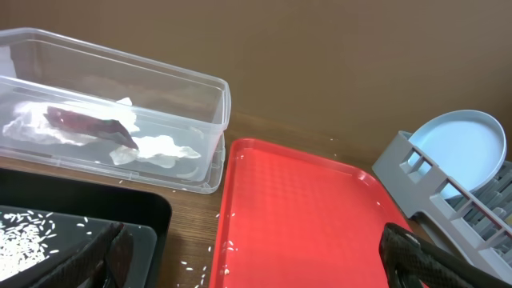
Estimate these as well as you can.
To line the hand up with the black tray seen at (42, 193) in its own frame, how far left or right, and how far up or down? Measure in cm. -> left by 21.2 and down by 8.3
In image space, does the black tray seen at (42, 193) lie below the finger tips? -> no
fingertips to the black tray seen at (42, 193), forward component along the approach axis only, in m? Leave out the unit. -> 0.136
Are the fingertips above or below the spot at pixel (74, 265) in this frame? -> above
